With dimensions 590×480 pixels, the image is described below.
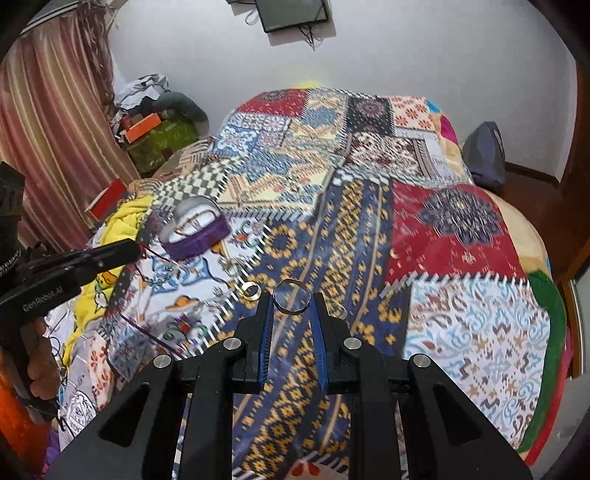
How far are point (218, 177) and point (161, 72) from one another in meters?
1.818

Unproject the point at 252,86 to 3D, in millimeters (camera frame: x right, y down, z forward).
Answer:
(-242, -1097, 1298)

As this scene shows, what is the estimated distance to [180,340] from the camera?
200mm

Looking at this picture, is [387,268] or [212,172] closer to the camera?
[387,268]

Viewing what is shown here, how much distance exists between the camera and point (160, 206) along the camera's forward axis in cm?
37.8

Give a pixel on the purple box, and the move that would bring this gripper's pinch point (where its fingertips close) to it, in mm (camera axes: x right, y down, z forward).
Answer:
[194,231], offset (-130, -54, 168)

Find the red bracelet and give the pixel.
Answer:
(157, 268)

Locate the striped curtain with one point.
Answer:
(55, 111)

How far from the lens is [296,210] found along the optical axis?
0.929 ft

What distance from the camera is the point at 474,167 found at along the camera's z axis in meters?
0.924

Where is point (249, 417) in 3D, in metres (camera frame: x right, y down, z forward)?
(-0.030, 0.136, 0.140)

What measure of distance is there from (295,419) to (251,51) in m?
1.706

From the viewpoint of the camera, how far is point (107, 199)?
38.93 inches

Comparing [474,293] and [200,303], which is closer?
[474,293]

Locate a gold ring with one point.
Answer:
[250, 291]

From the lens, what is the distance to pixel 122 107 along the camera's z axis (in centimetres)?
114.8

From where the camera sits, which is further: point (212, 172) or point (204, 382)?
point (212, 172)

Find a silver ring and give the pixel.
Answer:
(292, 295)

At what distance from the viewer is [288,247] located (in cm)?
27.1

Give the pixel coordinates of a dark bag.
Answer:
(483, 155)

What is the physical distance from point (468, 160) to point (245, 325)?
4.909 feet

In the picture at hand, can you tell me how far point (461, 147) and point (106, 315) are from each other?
5.976ft

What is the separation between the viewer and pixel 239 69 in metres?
1.208
